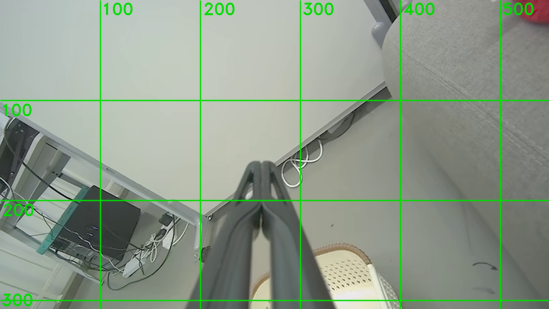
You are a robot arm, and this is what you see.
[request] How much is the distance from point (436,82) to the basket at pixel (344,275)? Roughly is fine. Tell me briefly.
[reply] 0.40 meters
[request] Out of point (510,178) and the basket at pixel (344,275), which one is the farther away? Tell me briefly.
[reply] The basket at pixel (344,275), by depth.
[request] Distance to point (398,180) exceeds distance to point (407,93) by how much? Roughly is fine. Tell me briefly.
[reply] Looks like 0.26 meters.
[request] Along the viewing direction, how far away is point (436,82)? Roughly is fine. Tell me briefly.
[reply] About 0.28 meters from the camera.
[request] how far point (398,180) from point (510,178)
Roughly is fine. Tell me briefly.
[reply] Roughly 0.44 meters.
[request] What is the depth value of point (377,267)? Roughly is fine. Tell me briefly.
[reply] Somewhere near 0.52 meters.
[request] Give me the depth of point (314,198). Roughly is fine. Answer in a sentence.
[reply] It's about 0.77 meters away.
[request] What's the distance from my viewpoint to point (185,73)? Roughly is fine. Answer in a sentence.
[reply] It's 0.68 meters away.
